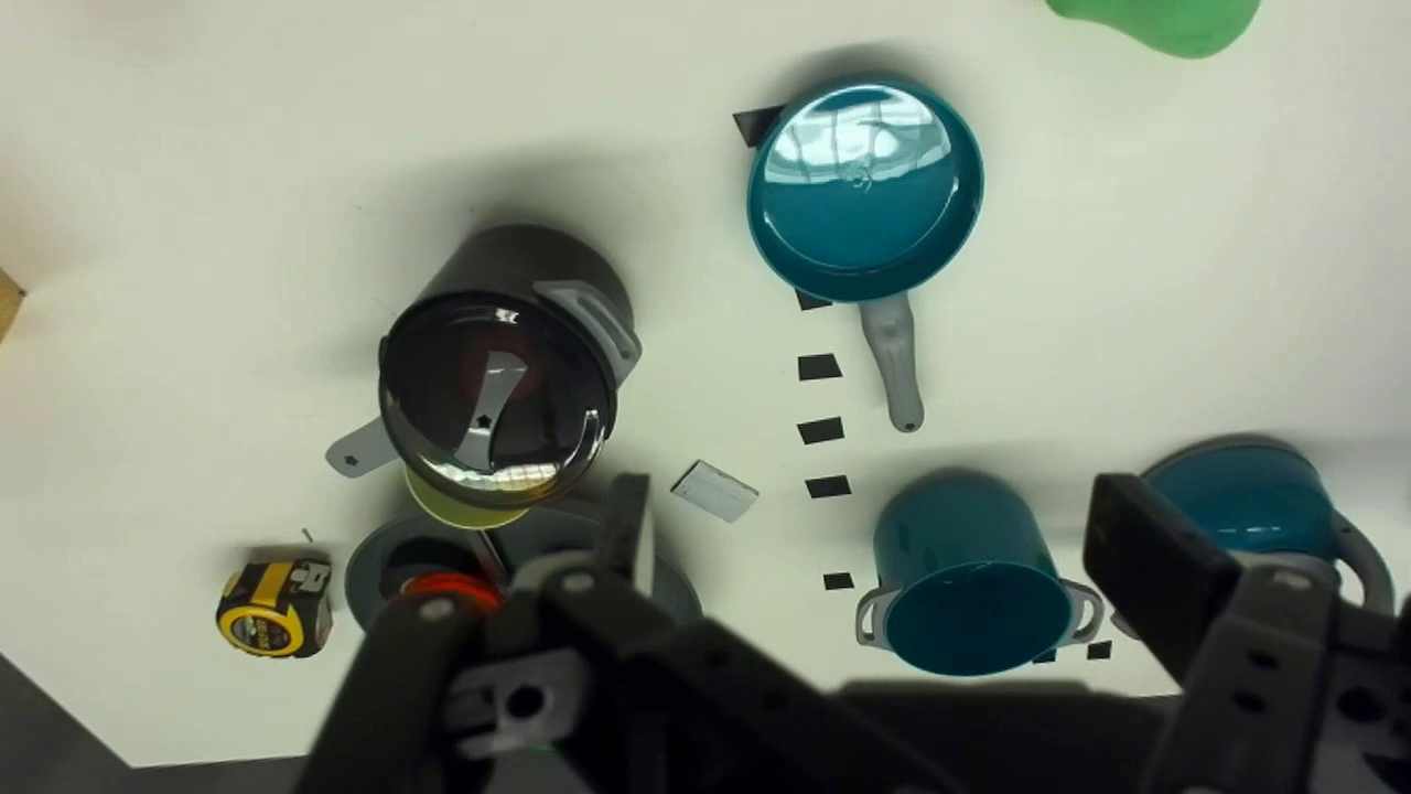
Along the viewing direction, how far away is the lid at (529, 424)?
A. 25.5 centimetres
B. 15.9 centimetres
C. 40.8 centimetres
C
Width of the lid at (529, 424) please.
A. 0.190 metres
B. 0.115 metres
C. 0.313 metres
B
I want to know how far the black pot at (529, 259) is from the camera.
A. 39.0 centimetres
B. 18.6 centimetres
A
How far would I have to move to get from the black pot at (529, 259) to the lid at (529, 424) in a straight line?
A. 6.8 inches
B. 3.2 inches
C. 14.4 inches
B
